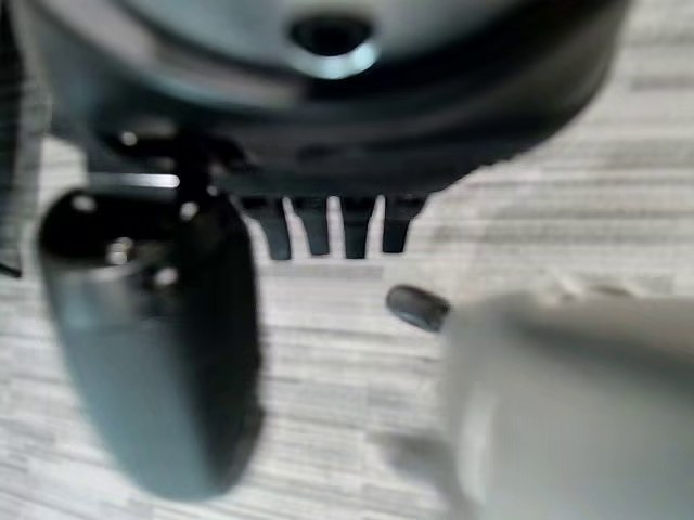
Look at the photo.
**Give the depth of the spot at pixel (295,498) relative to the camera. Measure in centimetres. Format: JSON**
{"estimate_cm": 66.3}

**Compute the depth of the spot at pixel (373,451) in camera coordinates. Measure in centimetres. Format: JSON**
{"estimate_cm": 62.2}

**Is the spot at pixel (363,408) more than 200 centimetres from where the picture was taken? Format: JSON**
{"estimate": false}

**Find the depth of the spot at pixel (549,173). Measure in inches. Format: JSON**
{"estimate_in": 21.9}

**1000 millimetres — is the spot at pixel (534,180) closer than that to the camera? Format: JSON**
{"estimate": true}

